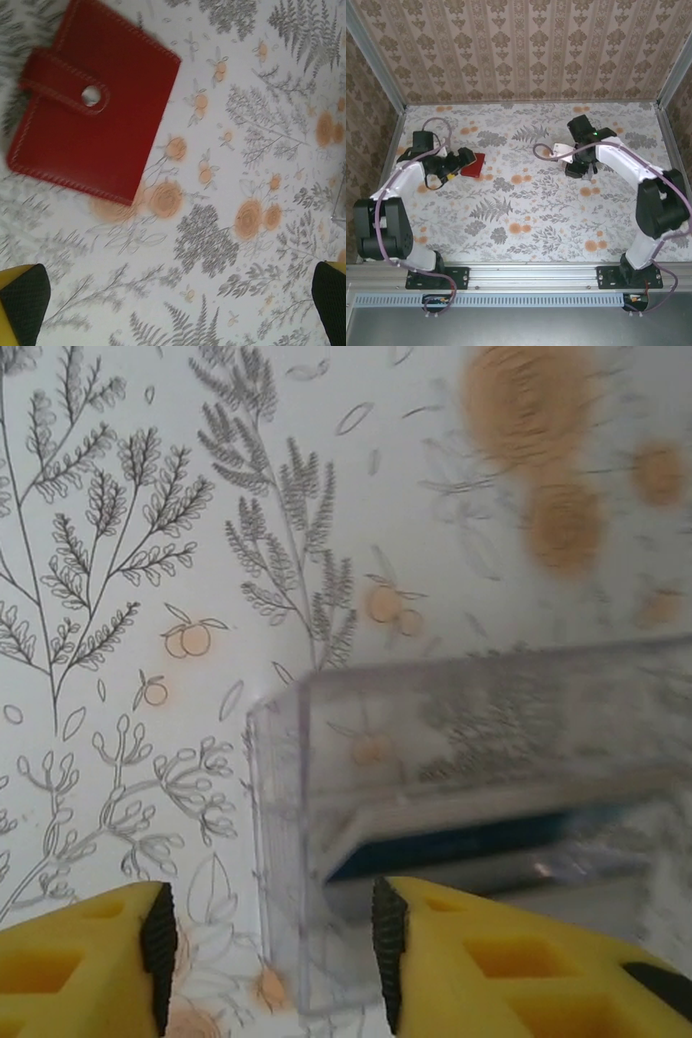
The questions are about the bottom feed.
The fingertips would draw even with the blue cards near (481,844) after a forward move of 36 mm.
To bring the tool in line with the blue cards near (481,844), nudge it right.
